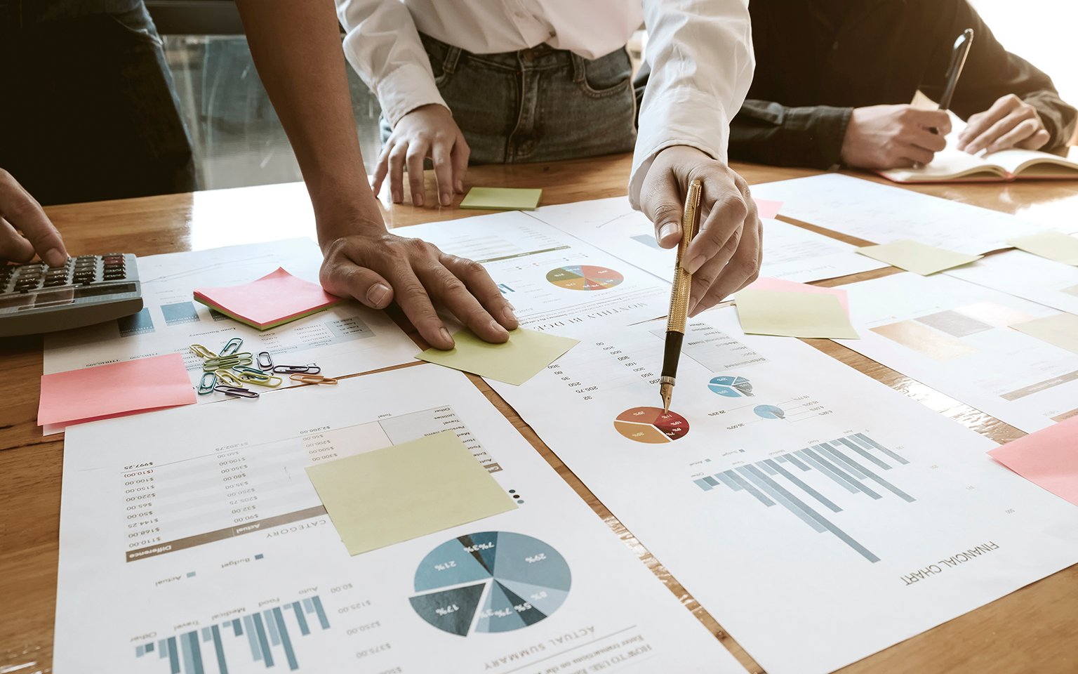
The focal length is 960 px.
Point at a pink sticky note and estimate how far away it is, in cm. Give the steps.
Pixel: (114, 390)
Edge pixels: (38, 406), (190, 378)
Size in the image = √((190 − 38)² + (406 − 378)²) = 155 px
True size ≈ 7.8 cm
Distance from the camera = focal length × true size / size in the image = 960 × 7.8 / 155 = 48.3 cm
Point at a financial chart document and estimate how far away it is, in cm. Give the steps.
Pixel: (213, 329)
Edge pixels: (48, 335), (410, 339)
Size in the image = √((410 − 48)² + (339 − 335)²) = 362 px
True size ≈ 21.2 cm
Distance from the camera = focal length × true size / size in the image = 960 × 21.2 / 362 = 56.2 cm
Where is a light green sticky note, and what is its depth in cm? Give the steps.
Pixel: (406, 491)
Edge pixels: (323, 502), (497, 482)
Size in the image = √((497 − 323)² + (502 − 482)²) = 175 px
True size ≈ 7.6 cm
Distance from the camera = focal length × true size / size in the image = 960 × 7.6 / 175 = 41.7 cm
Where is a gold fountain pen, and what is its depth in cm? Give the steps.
Pixel: (678, 299)
Edge pixels: (663, 413), (695, 180)
Size in the image = √((695 − 663)² + (413 − 180)²) = 235 px
True size ≈ 12.6 cm
Distance from the camera = focal length × true size / size in the image = 960 × 12.6 / 235 = 51.5 cm
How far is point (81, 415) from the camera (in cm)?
46.3
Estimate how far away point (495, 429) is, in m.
0.459
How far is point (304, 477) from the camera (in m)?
0.421
